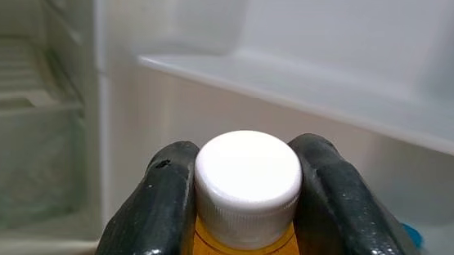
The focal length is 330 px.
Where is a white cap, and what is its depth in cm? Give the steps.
Position in the image: (248, 172)
Opposite edges: (248, 131), (248, 249)
Apparent span = 249 - 131 = 118 px
True span ≈ 3.0 cm
Distance = focal length * true span / apparent span = 330 * 3.0 / 118 = 8.4 cm
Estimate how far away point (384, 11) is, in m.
0.24
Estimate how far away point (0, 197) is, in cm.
50.9
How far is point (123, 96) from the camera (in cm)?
28.6
